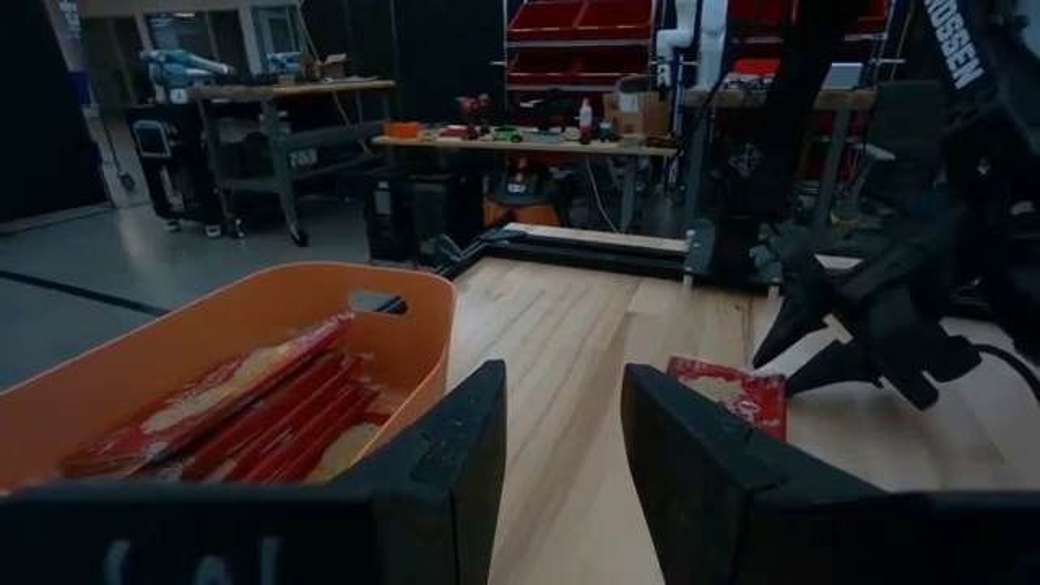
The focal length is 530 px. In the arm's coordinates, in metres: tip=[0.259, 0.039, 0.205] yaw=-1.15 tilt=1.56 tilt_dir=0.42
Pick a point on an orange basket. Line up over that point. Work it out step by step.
Orange basket: at (203, 329)
Where the gripper would land: below the picture
Gap right in the picture ≈ -0.250 m
Gap up in the picture ≈ 0.261 m
Picture right, in the arm's axes = (cos(yaw), sin(yaw)) = (cos(-1.15), sin(-1.15)) = (0.408, -0.913)
Picture up, in the arm's axes = (-sin(yaw), cos(yaw)) = (0.913, 0.408)
Move = gap right · picture right + gap up · picture up = -0.250 · (0.408, -0.913) + 0.261 · (0.913, 0.408) = (0.136, 0.335) m
Goal = tip + move = (0.259, 0.039) + (0.136, 0.335) = (0.395, 0.374) m
Length of the move = √(0.136² + 0.335²) = 0.362 m
Lined up to begin with (within 0.02 m)? 0.362 ≥ 0.02, so no
